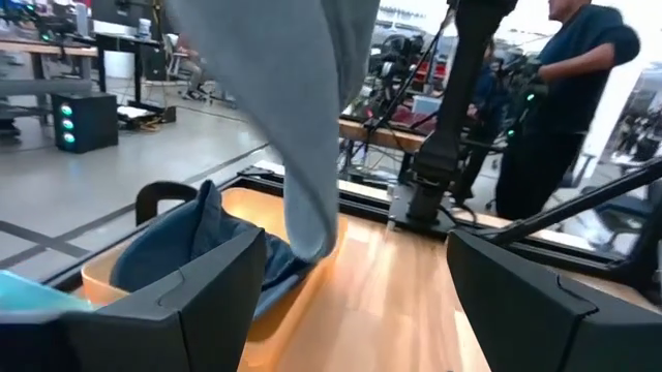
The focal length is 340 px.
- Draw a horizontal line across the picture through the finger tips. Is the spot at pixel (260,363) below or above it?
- Below.
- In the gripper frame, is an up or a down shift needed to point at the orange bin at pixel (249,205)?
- Down.
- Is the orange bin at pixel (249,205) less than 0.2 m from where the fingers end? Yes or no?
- No.
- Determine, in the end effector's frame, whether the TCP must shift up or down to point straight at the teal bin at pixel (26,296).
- Down.
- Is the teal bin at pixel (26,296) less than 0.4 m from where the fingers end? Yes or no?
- Yes.
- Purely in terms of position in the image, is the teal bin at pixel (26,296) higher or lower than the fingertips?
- Lower.
